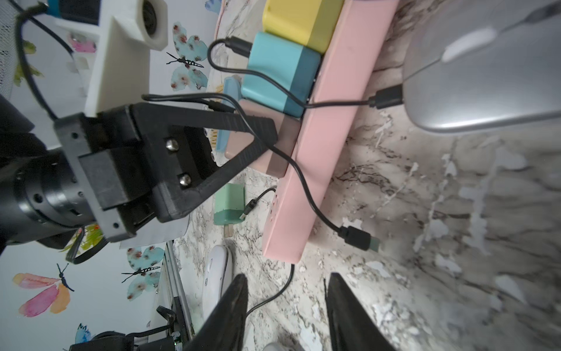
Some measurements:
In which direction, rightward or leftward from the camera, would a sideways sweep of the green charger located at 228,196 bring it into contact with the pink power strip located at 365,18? rightward
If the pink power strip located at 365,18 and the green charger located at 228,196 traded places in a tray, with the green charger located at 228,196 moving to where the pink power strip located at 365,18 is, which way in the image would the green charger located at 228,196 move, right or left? right
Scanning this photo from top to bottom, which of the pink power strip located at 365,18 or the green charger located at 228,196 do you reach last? the green charger
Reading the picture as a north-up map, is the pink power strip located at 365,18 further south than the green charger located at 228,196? no
